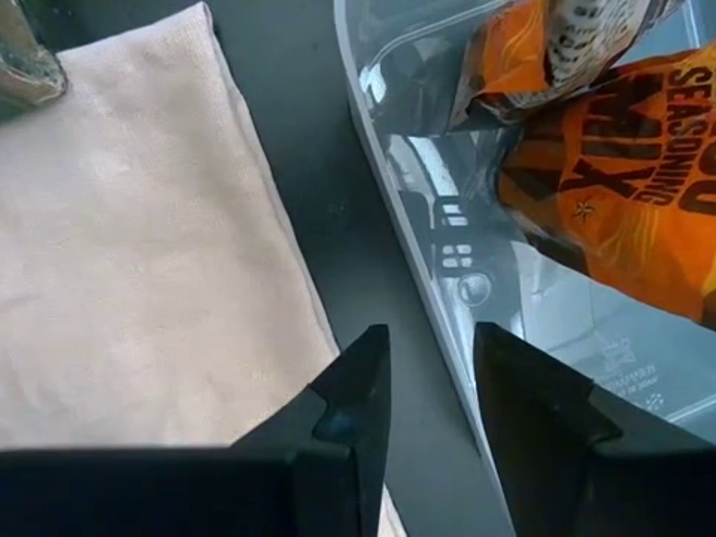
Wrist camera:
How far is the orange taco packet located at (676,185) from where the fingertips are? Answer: 64mm
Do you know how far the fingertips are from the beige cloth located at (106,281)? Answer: 108mm
